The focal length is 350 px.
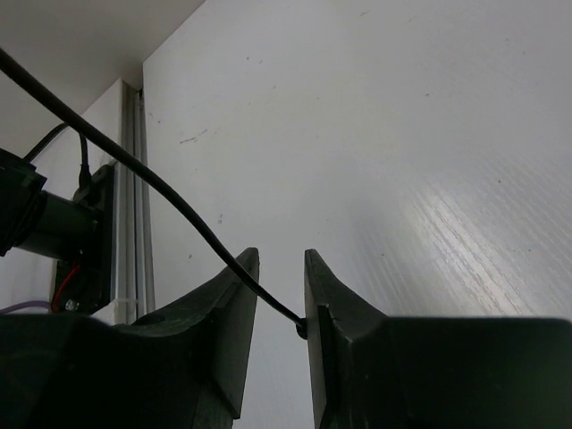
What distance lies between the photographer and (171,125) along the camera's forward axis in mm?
409

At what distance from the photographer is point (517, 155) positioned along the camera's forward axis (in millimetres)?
181

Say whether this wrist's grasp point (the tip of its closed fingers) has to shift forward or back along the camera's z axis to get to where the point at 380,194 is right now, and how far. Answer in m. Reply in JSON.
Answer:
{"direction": "forward", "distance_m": 0.068}

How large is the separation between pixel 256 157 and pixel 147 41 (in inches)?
14.63

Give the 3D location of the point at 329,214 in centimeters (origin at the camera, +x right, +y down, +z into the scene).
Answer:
(2.3, 0.2, 23.1)

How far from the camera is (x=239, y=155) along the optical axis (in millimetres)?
311

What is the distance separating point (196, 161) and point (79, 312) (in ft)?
0.600

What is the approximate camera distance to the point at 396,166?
0.717ft

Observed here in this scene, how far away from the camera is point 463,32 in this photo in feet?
0.764

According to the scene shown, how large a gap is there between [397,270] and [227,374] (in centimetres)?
12.8

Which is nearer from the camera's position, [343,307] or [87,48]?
[343,307]

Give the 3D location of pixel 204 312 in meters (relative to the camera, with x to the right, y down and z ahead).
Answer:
(-0.021, 0.023, 0.081)

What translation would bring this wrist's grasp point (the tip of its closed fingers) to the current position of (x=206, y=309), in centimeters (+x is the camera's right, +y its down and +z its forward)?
(-1.5, 0.4, -6.7)

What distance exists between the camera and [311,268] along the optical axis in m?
0.116

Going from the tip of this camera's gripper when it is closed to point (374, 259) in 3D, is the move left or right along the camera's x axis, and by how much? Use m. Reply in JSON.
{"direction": "right", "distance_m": 0.052}

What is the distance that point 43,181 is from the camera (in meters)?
0.339

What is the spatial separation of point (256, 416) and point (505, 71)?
249 mm

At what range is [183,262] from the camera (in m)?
0.294

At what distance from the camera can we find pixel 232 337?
0.303 ft

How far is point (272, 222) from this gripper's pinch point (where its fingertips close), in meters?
0.108

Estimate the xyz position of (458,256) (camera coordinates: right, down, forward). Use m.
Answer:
(0.083, 0.023, 0.177)

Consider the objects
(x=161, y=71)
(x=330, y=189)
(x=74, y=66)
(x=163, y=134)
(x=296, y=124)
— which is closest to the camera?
(x=330, y=189)

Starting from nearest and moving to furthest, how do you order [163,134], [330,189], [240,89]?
[330,189], [240,89], [163,134]

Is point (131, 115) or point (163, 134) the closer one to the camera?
point (163, 134)

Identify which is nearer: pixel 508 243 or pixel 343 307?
pixel 343 307

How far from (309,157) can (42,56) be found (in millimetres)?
489

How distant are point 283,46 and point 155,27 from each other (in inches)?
11.32
